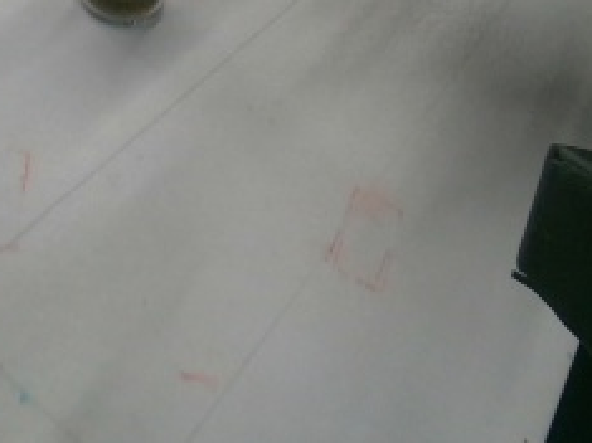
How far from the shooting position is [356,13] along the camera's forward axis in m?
0.308

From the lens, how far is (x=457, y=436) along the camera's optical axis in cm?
21.1

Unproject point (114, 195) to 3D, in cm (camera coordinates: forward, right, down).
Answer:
(20.4, -7.1, -1.0)

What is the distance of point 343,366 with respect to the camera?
0.680 feet

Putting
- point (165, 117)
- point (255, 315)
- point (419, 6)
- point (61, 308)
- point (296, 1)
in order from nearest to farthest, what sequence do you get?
point (61, 308)
point (255, 315)
point (165, 117)
point (296, 1)
point (419, 6)

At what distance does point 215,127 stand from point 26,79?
8.3cm

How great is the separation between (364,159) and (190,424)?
0.464ft

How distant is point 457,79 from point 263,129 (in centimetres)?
12.5

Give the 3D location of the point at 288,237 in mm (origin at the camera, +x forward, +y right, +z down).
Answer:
(224, -4, 7)

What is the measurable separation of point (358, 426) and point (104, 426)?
0.088 metres

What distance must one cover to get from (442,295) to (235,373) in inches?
3.80

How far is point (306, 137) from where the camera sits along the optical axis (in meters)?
0.253

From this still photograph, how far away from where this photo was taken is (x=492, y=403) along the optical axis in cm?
22.3

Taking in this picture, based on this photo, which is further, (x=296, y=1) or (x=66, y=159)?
(x=296, y=1)

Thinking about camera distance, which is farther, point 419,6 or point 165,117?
point 419,6

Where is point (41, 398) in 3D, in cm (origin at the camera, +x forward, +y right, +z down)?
(16.3, -8.0, 5.6)

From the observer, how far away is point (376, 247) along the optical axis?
238 mm

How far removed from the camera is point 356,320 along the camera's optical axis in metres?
0.218

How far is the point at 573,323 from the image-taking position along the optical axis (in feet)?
0.281

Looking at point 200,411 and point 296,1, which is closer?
point 200,411

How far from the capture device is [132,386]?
17.6 cm

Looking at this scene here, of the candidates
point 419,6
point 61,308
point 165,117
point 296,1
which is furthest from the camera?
point 419,6

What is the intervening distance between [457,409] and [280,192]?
107 millimetres
